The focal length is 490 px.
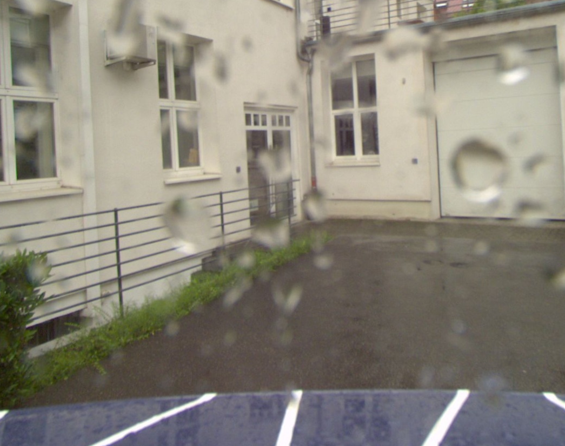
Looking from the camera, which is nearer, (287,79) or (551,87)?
(551,87)

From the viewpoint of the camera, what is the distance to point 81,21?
618 centimetres

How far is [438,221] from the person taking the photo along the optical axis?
10429 millimetres

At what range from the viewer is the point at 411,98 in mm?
9788

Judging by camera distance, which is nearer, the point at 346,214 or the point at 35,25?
the point at 35,25

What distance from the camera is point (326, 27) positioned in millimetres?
10760

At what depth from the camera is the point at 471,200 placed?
10211 mm

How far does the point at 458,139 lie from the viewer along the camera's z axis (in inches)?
398

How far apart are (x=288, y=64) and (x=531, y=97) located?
5001 mm

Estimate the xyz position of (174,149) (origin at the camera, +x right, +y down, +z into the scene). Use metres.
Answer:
(-1.79, -1.25, 8.26)

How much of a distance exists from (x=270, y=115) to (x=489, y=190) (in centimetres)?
475

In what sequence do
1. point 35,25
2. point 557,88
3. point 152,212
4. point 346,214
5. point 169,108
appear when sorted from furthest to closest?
point 346,214 → point 557,88 → point 169,108 → point 152,212 → point 35,25

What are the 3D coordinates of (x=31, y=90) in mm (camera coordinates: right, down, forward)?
(-3326, -1765, 6455)

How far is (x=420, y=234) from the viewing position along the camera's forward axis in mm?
9284

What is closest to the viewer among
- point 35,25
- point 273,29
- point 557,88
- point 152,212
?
point 35,25

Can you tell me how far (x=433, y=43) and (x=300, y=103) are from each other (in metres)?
3.13

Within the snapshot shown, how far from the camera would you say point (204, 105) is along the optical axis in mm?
8620

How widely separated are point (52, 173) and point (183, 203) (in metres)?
2.10

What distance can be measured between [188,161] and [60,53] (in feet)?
11.7

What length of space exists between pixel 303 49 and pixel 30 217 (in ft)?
24.0

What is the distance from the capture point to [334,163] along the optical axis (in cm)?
1139

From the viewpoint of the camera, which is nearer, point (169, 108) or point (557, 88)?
point (169, 108)

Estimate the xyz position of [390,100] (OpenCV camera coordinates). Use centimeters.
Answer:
(229, -258, 998)
